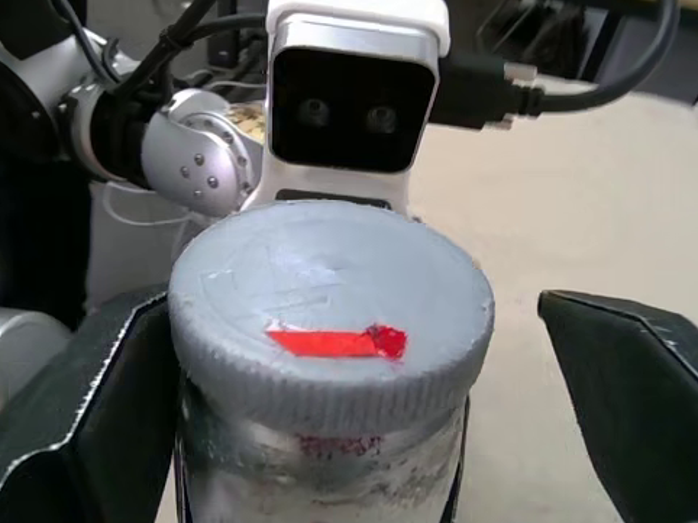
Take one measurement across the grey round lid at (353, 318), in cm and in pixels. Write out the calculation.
True span ≈ 4.5 cm
Edge pixels: (171, 318), (493, 318)
Span in the image = 493 - 171 = 322 px
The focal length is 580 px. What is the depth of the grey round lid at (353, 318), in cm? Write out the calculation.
Depth = focal length × true span / span in the image = 580 × 4.5 / 322 = 8.1 cm
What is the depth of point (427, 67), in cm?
13.8
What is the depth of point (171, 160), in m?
0.269
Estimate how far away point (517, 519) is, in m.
0.227
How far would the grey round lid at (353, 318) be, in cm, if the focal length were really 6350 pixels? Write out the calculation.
Depth = focal length × true span / span in the image = 6350 × 4.5 / 322 = 88.7 cm
